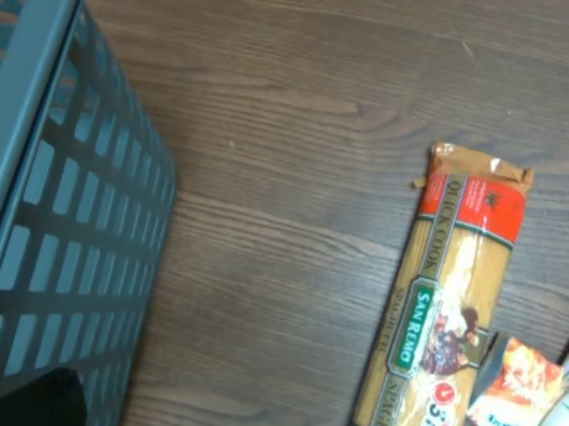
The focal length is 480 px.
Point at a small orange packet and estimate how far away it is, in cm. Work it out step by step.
Pixel: (522, 379)
Opposite edges: (481, 373), (547, 410)
Apparent size = √((547 − 481)² + (410 − 373)²) = 76 px
Real size ≈ 5.8 cm
Distance from the camera = focal length × real size ÷ apparent size = 480 × 5.8 ÷ 76 = 36.6 cm
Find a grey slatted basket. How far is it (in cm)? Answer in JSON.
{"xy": [15, 166], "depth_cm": 15.9}
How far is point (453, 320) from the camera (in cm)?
37.6
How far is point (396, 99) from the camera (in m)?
0.446
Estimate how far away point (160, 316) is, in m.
0.411
